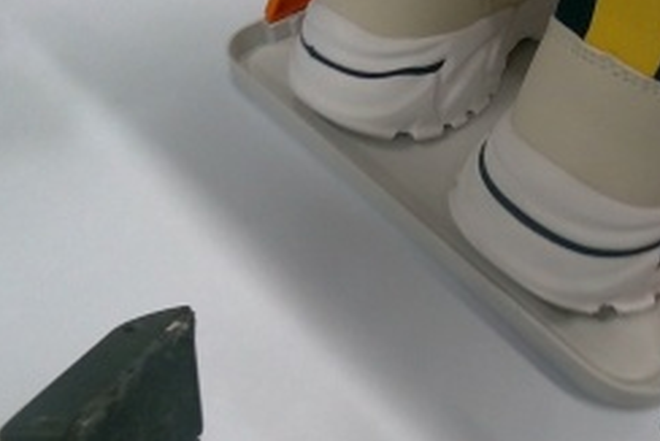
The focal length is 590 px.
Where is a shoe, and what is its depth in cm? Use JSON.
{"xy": [407, 39], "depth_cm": 21.3}
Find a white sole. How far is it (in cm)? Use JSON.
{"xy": [390, 87], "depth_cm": 22.1}
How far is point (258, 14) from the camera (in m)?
0.304
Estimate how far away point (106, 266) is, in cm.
21.5
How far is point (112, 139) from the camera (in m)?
0.253
